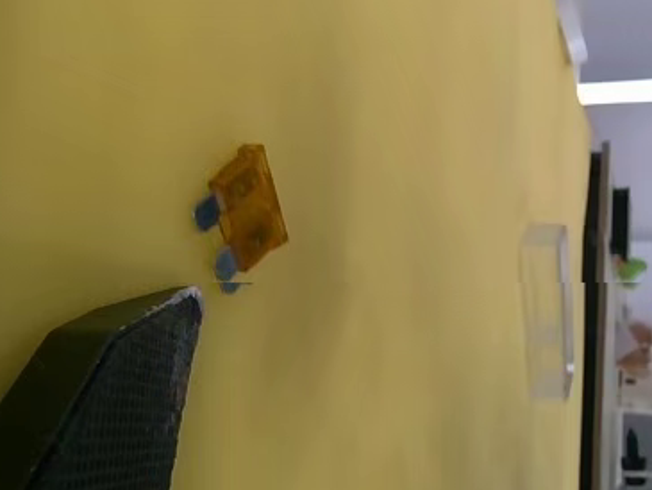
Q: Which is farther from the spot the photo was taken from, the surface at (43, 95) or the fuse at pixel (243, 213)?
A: It's the fuse at pixel (243, 213).
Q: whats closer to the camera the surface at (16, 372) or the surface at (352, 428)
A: The surface at (16, 372) is nearer the lens.
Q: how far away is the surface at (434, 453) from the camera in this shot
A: Somewhere near 23.2 centimetres.
